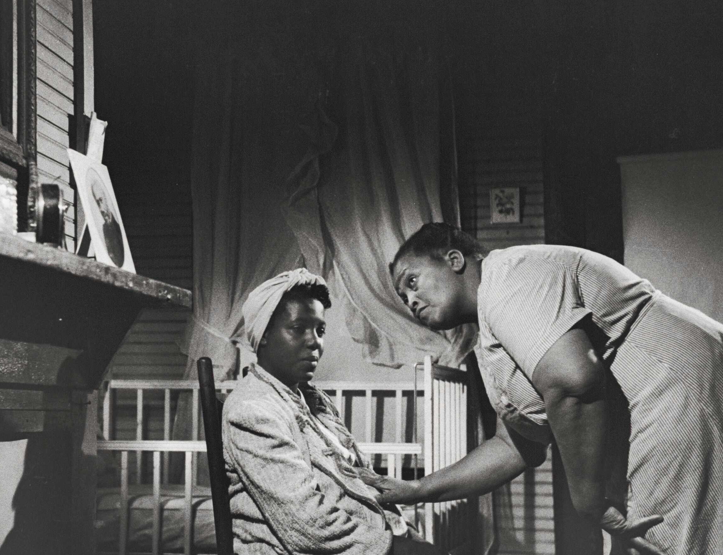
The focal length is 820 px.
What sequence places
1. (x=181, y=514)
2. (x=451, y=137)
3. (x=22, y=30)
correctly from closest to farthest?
(x=22, y=30)
(x=181, y=514)
(x=451, y=137)

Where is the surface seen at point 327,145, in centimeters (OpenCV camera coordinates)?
(-18, -71, 441)

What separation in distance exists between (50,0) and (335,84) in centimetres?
213

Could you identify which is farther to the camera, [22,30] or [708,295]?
[708,295]

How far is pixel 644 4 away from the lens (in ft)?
12.9

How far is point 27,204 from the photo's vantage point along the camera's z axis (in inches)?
80.3

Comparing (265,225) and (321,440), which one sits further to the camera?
(265,225)

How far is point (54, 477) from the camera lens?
84.7 inches

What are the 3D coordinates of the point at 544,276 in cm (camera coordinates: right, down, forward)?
(42, 0, 188)

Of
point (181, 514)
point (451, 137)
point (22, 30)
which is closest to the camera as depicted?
point (22, 30)

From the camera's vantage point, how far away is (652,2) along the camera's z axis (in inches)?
154

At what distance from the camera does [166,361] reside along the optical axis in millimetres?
4623

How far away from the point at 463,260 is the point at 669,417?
0.64 meters

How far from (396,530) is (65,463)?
1.01m

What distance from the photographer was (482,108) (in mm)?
4422

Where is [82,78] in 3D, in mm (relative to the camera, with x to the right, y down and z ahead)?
(-886, -632, 2618)

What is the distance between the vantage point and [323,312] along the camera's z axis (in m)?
2.77

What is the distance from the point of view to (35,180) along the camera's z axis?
6.86 feet

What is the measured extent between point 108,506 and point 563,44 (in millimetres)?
3195

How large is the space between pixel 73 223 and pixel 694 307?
2.72 meters

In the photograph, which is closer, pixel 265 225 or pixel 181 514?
pixel 181 514

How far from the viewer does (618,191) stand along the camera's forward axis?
4.05 meters

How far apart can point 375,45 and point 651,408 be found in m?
3.02
